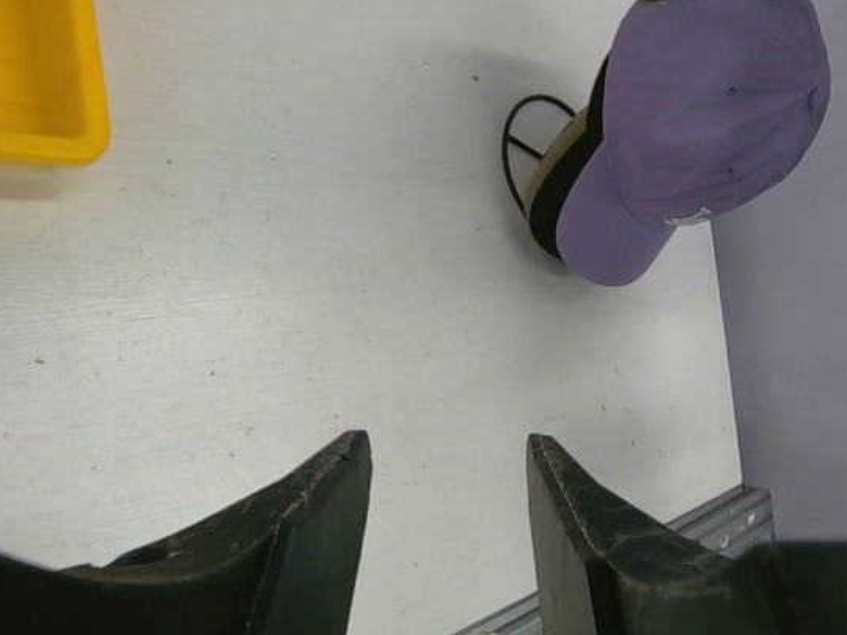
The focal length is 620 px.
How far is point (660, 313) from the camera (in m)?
0.732
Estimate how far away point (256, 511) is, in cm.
9.4
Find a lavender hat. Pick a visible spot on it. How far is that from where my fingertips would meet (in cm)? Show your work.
Where the fingertips would meet: pixel (446, 448), depth ≈ 14.9 cm
Lavender hat: pixel (717, 82), depth ≈ 41.4 cm
Ahead = object depth - fingertip depth = 41.4 - 14.9 = 26.5 cm
Right of the fingertips ≈ 17.4 cm
Down from the fingertips ≈ -21.7 cm
Distance = √(ahead² + right² + down²) = √(26.5² + 17.4² + (-21.7)²) = 38.4 cm
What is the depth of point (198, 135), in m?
0.407
